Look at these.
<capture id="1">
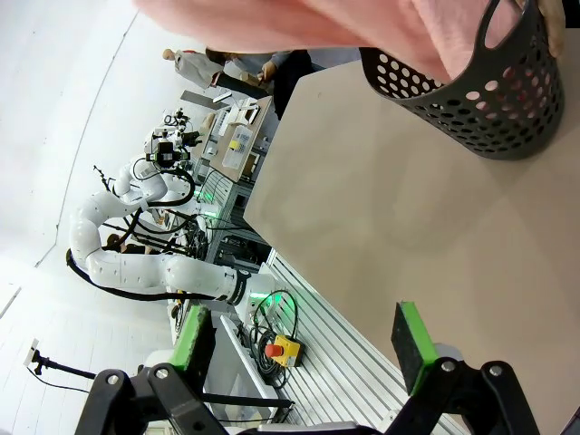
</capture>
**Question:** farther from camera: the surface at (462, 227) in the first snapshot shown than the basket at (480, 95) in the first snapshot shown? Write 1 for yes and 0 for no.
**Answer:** 1

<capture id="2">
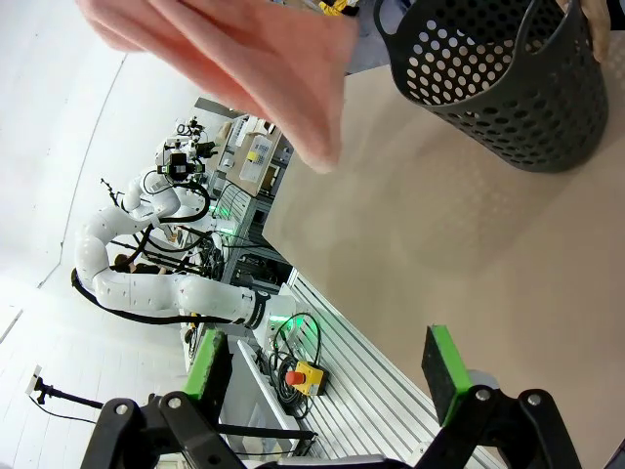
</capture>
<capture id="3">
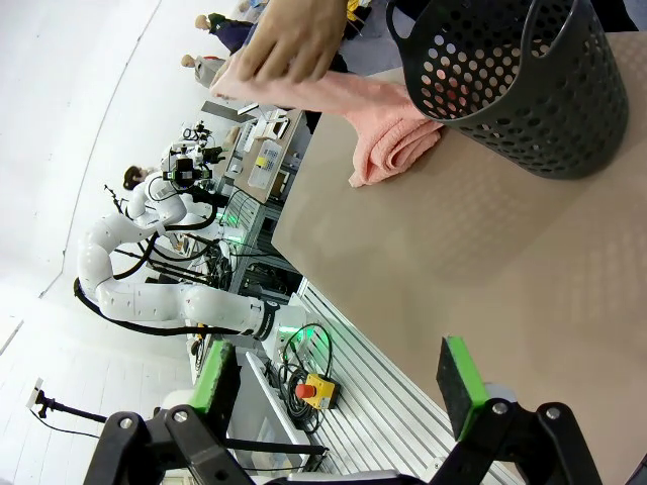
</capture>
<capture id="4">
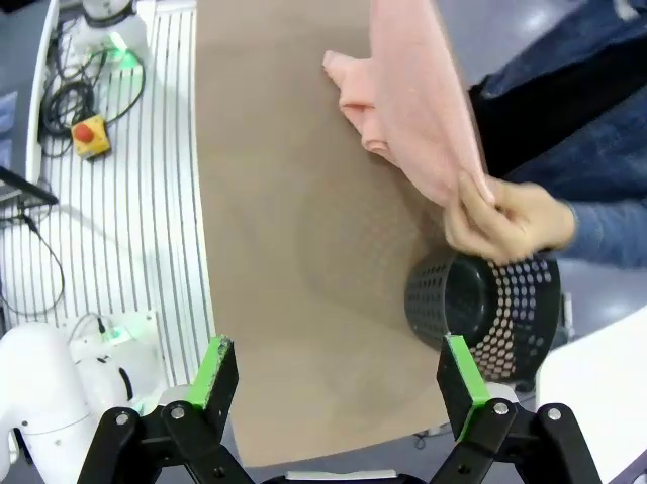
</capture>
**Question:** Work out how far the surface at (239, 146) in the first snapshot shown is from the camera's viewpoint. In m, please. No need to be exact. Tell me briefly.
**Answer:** Around 2.10 meters.

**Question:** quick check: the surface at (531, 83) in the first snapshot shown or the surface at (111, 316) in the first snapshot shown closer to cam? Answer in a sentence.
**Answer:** I'd say the surface at (531, 83) in the first snapshot shown.

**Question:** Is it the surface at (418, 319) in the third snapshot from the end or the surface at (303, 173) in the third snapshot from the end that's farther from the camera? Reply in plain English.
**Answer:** Probably the surface at (303, 173) in the third snapshot from the end.

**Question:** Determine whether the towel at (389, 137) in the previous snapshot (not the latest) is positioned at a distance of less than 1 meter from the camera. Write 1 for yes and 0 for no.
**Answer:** 1

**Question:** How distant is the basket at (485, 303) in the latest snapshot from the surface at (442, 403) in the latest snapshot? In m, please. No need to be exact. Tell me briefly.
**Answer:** approx 0.22 meters

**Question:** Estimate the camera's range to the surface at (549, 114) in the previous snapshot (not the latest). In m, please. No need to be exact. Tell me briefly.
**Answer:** Depth: 0.28 meters.

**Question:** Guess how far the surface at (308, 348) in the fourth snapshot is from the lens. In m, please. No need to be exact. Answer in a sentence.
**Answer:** It's about 0.63 meters away.

